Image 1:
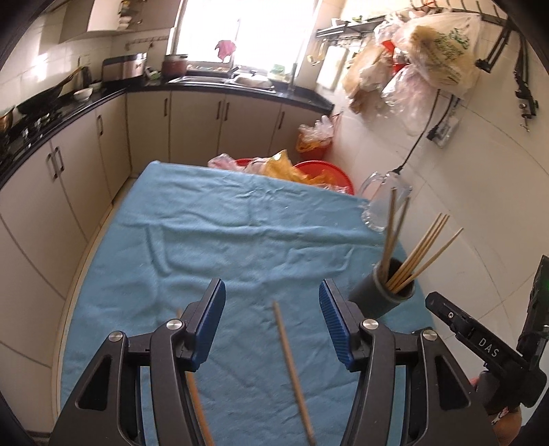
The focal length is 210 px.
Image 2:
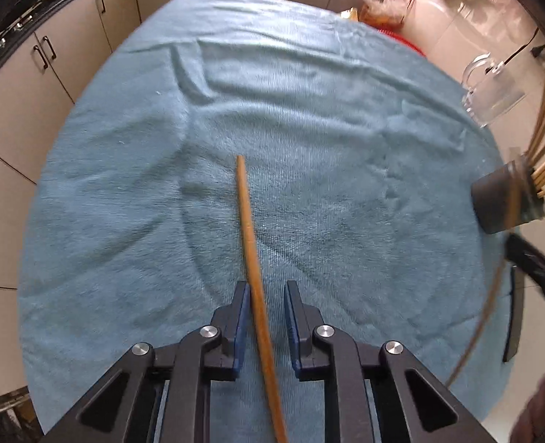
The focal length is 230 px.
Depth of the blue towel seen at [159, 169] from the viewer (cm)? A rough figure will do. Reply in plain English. Roughly 14 cm from the viewpoint.
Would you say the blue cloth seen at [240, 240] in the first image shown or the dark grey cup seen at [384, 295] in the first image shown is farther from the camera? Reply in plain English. The blue cloth is deeper.
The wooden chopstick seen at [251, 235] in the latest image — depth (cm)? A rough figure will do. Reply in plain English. Looks like 14 cm.
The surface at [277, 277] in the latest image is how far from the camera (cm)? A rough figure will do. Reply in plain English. The camera is 13 cm from the surface at [277, 277] in the latest image.
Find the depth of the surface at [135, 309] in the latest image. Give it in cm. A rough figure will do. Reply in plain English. 11 cm or so.
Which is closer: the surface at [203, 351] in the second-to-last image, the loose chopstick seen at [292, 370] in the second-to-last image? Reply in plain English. The surface at [203, 351] in the second-to-last image is nearer.
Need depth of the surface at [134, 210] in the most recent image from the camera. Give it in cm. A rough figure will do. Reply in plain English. Roughly 13 cm from the viewpoint.
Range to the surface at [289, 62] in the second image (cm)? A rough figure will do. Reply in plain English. Maybe 19 cm.
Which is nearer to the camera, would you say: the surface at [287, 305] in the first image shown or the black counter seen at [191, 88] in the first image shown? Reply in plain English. Closer: the surface at [287, 305] in the first image shown
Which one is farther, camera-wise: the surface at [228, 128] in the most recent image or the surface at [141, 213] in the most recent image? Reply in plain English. The surface at [228, 128] in the most recent image, it's more distant.
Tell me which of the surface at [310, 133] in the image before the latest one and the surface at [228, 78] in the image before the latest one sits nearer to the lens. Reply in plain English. The surface at [310, 133] in the image before the latest one is closer.
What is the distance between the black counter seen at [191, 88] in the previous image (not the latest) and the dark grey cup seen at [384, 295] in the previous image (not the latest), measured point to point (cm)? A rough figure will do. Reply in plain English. Around 143 cm, point to point.
